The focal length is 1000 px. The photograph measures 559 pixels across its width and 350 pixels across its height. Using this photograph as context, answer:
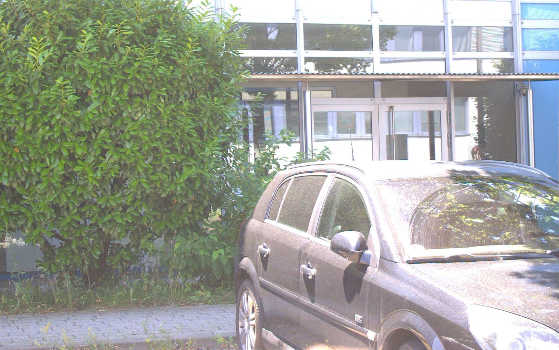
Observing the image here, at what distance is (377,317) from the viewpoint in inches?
194

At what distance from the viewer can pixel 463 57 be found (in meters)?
15.3

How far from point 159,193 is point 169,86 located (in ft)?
3.49

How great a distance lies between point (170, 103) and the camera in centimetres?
996

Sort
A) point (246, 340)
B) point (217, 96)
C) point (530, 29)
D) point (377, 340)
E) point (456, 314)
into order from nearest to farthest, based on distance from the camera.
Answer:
point (456, 314) < point (377, 340) < point (246, 340) < point (217, 96) < point (530, 29)

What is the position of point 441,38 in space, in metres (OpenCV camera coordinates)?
(2.75, -2.21, 16.72)

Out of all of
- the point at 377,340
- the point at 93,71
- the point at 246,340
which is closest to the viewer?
the point at 377,340

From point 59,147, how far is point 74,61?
0.83m

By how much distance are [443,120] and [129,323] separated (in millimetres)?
11076

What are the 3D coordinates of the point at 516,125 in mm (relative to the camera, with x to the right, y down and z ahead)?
(3832, -737, 15999)

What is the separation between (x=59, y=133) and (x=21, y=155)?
0.40 metres

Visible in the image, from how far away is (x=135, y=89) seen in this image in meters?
9.59

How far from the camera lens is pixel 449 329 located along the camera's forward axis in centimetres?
428

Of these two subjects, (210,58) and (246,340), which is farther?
(210,58)

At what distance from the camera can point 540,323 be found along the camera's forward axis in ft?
13.2

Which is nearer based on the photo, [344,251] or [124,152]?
[344,251]

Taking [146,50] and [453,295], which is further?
[146,50]

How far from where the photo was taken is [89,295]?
9900 millimetres

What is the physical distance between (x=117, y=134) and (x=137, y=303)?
64.2 inches

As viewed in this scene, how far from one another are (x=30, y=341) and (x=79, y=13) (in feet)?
11.6

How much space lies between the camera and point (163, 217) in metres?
10.4

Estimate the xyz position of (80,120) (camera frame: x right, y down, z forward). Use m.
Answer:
(-1.85, -0.48, 9.38)

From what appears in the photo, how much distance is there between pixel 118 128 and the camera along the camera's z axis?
979 centimetres
